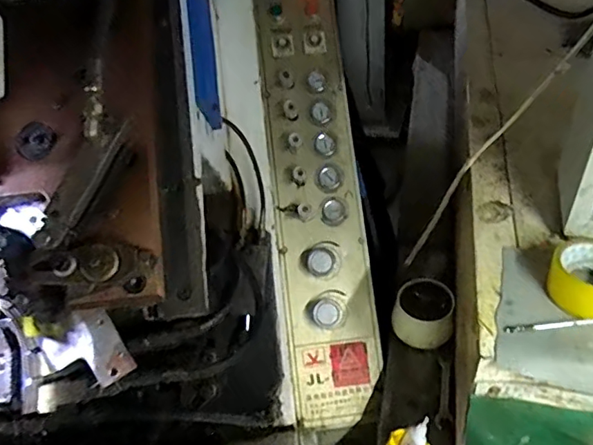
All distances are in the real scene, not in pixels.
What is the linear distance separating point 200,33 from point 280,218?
388mm

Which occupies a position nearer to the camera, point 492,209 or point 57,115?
point 57,115

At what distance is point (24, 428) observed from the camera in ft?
2.55

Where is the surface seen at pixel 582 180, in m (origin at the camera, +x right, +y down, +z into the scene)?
(0.364, -0.054, 0.643)

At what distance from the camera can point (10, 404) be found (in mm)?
669

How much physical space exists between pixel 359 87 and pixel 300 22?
1.62 metres

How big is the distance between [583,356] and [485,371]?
11.0 centimetres

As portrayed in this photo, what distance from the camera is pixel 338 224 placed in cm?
105.1

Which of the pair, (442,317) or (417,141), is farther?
(417,141)

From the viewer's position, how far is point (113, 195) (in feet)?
1.92

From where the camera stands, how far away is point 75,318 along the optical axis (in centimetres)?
63.2

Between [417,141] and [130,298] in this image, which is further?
[417,141]

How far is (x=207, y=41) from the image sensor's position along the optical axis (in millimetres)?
840

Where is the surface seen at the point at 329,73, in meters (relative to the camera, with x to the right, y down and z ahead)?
(0.071, -0.313, 1.098)

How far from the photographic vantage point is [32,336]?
61.6 centimetres

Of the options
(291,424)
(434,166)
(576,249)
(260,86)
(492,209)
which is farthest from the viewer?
(434,166)

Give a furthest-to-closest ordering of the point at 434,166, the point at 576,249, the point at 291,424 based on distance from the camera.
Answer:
the point at 434,166, the point at 291,424, the point at 576,249

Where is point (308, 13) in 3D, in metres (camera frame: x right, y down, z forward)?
(0.029, -0.456, 1.142)

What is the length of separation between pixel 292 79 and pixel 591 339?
0.75 m

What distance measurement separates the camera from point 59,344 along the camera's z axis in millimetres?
629

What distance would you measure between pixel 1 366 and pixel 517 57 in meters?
1.20

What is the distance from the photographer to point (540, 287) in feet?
2.14

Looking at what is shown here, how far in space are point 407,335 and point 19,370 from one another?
2.106ft
